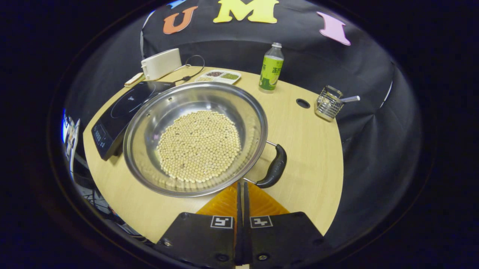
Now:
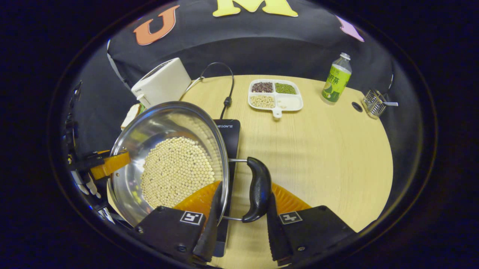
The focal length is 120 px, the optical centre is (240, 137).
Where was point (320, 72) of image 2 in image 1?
hidden
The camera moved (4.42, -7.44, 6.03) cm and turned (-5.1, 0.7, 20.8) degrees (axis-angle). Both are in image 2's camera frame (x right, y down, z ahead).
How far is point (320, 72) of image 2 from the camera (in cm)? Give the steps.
Same point in image 1: hidden, so can't triangulate
Depth ≈ 40.0 cm
